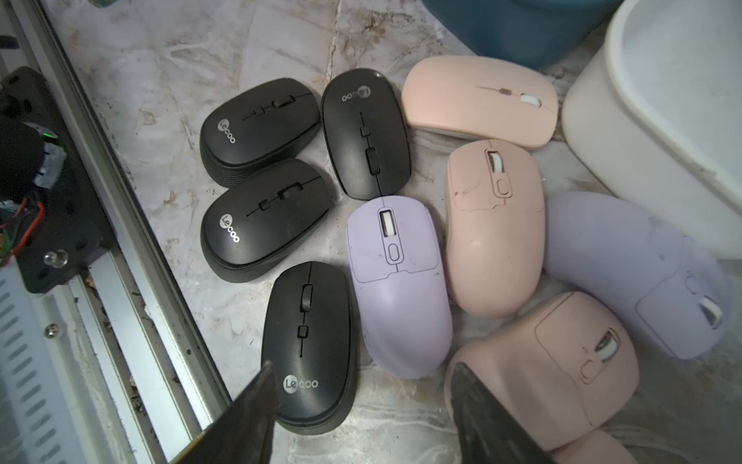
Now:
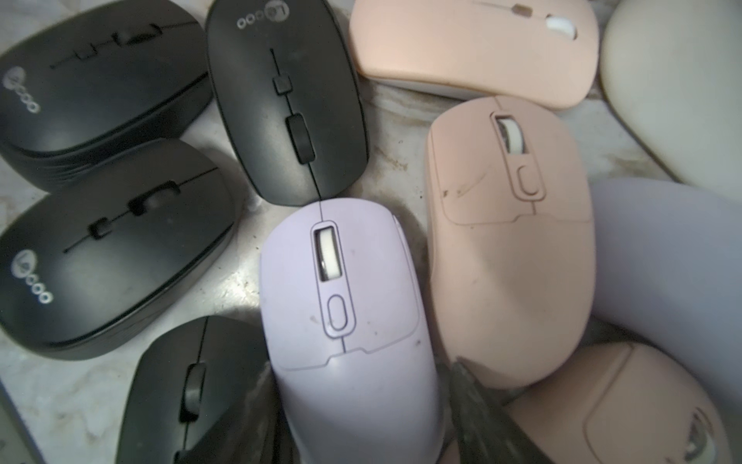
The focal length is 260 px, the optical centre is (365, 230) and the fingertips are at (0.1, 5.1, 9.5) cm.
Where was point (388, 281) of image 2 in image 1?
[422, 239]
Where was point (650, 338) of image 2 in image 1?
[582, 286]
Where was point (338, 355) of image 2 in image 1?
[394, 272]
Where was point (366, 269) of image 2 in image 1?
[409, 232]
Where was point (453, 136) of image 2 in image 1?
[462, 162]
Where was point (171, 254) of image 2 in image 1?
[297, 222]
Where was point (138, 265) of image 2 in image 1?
[280, 227]
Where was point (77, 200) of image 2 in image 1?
[251, 189]
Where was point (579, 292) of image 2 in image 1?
[532, 251]
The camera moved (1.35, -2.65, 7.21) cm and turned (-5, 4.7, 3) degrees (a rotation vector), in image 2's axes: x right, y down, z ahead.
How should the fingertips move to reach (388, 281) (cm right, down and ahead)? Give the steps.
In image 1: (422, 239)
Lens distortion: small
Without the rotation = (422, 239) rotated by (5, -4.7, -3) degrees = (400, 214)
Shift in y = 214 - 281 = -67 px
Pixels from centre = 214 - 230 = -16 px
Depth = (focal length × move down - pixels from centre × move ahead) / shift = (260 × (-2.65) - (-16) × 7.21) / (-67) = (-689 - (-115.36)) / (-67) = -573.64 / (-67) = 8.6 cm
Right of the camera ≈ 0.8 cm
Down from the camera ≈ 1.5 cm
From the fingertips = (right, down, depth) - fingertips = (0.8, 1.5, 8.6) - (0.1, 5.1, 9.5) = (0.7, -3.6, -0.9) cm
Between the fingers? no
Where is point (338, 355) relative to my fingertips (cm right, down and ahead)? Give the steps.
In image 1: (394, 272)
Lens distortion: small
Without the rotation = (394, 272) rotated by (5, -4.7, -3) degrees = (374, 248)
Shift in y = 248 - 355 = -107 px
Pixels from centre = 248 - 230 = 18 px
Depth = (focal length × move down - pixels from centre × move ahead) / shift = (260 × (-2.65) - 18 × 7.21) / (-107) = (-689 - 129.78) / (-107) = -818.78 / (-107) = 7.7 cm
Right of the camera ≈ -0.8 cm
Down from the camera ≈ 3.4 cm
From the fingertips = (right, down, depth) - fingertips = (-0.8, 3.4, 7.7) - (0.1, 5.1, 9.5) = (-0.9, -1.7, -1.8) cm
Between the fingers? no
